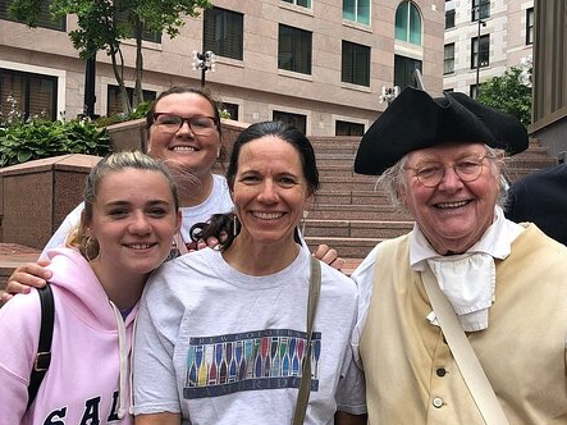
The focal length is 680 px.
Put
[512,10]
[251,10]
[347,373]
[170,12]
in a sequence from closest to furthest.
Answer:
[347,373] < [170,12] < [251,10] < [512,10]

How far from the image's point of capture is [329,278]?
2.15 m

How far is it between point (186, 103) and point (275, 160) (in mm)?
1244

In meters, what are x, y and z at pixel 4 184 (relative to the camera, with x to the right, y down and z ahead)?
(-4.02, -0.40, 10.21)

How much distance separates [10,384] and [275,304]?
0.77 meters

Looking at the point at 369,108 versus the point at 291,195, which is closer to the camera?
the point at 291,195

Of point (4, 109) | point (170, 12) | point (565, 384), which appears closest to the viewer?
point (565, 384)

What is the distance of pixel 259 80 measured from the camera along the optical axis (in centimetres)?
2860

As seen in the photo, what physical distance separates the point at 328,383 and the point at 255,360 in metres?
0.23

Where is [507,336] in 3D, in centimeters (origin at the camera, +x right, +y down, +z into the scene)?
(62, 34, 183)

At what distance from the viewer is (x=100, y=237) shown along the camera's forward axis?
2200 mm

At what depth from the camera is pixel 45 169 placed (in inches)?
361

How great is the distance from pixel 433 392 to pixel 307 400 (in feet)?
1.23

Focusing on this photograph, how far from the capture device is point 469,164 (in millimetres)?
1927

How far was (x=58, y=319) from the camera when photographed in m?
2.05

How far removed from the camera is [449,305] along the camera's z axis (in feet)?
6.30

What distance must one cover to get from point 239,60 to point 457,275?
1063 inches

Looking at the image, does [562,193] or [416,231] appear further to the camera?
[562,193]

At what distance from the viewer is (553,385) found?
179 centimetres

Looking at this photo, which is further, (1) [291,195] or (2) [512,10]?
(2) [512,10]

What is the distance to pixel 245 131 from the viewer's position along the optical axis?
86.8 inches

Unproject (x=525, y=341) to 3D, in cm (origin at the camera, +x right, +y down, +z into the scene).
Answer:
(66, 35, 181)

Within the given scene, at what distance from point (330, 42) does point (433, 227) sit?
30034mm
